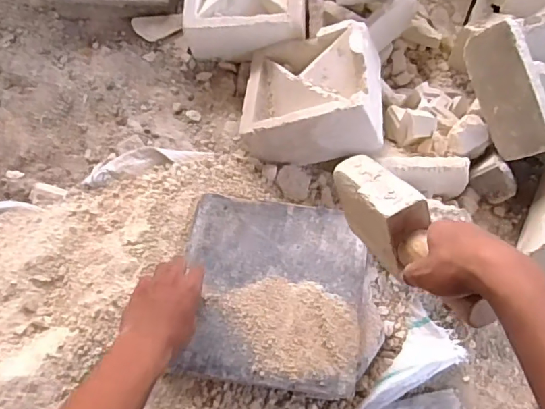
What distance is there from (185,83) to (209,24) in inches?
4.45

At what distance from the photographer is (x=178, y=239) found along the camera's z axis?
2.292 feet

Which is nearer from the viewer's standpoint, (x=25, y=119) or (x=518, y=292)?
(x=518, y=292)

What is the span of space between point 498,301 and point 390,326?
1.192 ft

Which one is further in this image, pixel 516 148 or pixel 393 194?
pixel 516 148

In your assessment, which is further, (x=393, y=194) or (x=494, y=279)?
(x=393, y=194)

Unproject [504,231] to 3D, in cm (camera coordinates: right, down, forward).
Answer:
(37.6, 4.4, 79.0)

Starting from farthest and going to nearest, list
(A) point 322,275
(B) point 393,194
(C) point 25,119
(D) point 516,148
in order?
1. (C) point 25,119
2. (D) point 516,148
3. (A) point 322,275
4. (B) point 393,194

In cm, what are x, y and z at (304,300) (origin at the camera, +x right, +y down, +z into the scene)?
(4.3, 12.5, 65.3)

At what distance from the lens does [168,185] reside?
751 millimetres

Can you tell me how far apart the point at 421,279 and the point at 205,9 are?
621 millimetres

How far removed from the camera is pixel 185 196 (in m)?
0.74

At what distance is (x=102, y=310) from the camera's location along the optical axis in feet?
2.11

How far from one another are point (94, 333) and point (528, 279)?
0.50 metres

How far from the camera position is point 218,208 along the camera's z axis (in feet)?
2.34

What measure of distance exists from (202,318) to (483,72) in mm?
548

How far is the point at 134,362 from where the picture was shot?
463 millimetres

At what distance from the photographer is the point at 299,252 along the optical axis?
68.6 cm

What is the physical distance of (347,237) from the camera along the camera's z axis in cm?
69.6

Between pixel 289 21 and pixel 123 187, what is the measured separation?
36.9 centimetres

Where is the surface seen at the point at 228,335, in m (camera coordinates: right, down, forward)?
(-0.054, 0.165, 0.638)

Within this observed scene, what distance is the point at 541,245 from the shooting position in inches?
26.45

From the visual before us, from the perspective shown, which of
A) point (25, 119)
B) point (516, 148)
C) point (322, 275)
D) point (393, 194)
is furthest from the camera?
point (25, 119)
